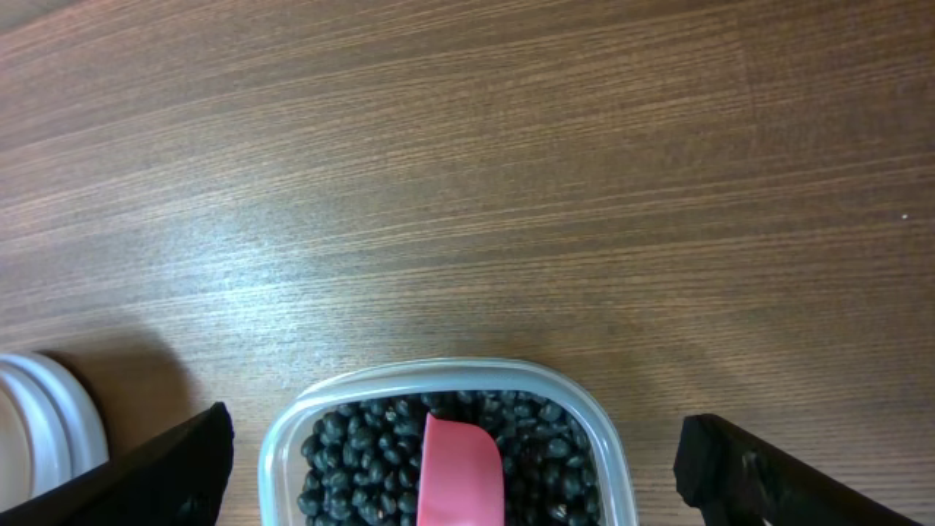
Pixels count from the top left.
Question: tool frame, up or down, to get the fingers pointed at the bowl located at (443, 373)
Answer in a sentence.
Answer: Move the gripper down.

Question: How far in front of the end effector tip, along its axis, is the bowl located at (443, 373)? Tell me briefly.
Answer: Estimated 9 centimeters.

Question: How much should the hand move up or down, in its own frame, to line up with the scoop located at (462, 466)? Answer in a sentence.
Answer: Move 9 centimeters down.

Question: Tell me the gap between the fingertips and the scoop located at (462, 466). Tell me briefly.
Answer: Approximately 11 centimeters.

